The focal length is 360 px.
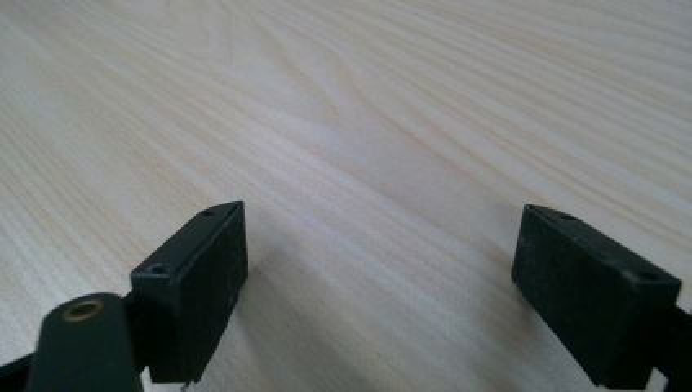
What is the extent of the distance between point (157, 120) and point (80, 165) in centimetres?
3.0

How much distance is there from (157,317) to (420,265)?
7.3 centimetres

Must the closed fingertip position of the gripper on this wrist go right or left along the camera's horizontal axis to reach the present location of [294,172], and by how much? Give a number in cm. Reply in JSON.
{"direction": "left", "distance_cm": 2.6}

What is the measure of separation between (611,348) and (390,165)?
0.259 feet

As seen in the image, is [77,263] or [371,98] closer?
[77,263]

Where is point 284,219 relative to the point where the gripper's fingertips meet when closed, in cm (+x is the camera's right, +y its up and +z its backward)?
(-2.8, -0.1, -0.3)

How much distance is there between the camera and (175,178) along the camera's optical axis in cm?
12.2

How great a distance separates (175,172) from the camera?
12.3 centimetres

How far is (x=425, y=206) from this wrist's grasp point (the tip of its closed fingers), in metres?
0.019

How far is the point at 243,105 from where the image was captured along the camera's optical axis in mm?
137

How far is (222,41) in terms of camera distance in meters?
0.155

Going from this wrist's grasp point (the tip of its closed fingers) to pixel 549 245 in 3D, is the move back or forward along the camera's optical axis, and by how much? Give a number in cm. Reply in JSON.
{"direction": "back", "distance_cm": 3.4}

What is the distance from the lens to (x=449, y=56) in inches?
5.95

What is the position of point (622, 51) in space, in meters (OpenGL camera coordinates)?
(0.119, 0.062, -0.151)

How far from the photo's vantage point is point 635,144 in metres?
0.128

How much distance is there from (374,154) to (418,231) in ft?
0.106

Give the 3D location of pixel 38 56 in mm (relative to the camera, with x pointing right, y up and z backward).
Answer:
(-133, 60, -153)

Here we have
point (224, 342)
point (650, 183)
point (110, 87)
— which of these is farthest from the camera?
point (110, 87)

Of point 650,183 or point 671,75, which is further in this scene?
point 671,75

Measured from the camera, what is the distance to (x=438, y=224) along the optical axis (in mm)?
115

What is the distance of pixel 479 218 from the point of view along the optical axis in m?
0.115

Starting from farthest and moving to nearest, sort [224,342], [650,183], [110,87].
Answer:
1. [110,87]
2. [650,183]
3. [224,342]

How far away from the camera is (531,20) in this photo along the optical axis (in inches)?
6.38

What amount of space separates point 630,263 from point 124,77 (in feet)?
0.575

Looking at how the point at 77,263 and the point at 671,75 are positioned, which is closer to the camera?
the point at 77,263

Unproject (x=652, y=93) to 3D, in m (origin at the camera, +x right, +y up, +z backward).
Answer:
(0.121, 0.040, -0.139)
